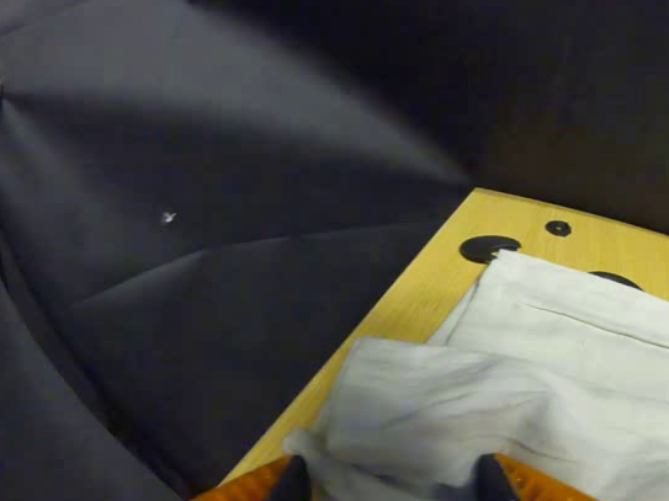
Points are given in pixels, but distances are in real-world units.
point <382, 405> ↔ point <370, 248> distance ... 26 cm
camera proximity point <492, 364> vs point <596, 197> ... Point <492, 364>
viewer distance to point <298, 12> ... 26 cm
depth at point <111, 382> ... 38 cm
